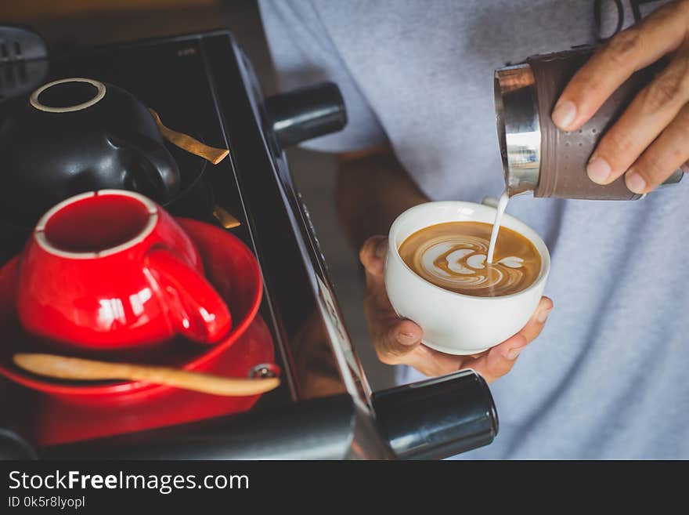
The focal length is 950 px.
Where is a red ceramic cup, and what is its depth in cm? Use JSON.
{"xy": [116, 276], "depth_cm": 46.8}
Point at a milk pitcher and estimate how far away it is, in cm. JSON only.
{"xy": [546, 141], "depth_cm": 56.9}
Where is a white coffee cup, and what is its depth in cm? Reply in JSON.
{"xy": [449, 306], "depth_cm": 60.1}
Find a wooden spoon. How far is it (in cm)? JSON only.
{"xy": [142, 375], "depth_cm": 46.4}
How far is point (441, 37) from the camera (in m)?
0.877
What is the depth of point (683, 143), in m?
0.572
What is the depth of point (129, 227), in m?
0.483
